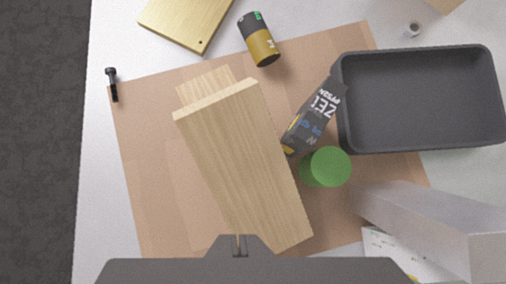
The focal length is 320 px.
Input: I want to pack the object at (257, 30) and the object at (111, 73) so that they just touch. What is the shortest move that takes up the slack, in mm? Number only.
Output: 160
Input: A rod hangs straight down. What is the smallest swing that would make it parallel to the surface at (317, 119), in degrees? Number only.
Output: 90
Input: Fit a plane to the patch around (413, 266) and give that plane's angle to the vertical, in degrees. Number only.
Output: 0
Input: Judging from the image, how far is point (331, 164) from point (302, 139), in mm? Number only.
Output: 70
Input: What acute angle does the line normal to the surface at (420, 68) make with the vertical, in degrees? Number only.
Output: 0
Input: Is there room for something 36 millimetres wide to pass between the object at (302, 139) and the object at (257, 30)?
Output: Yes
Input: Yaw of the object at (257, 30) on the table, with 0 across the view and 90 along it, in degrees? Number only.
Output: 66
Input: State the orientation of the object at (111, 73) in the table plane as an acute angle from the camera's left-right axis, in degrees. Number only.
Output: 77
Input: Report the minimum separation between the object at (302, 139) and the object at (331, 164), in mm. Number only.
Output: 12
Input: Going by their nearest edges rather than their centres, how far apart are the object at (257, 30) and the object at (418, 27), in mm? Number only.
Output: 168
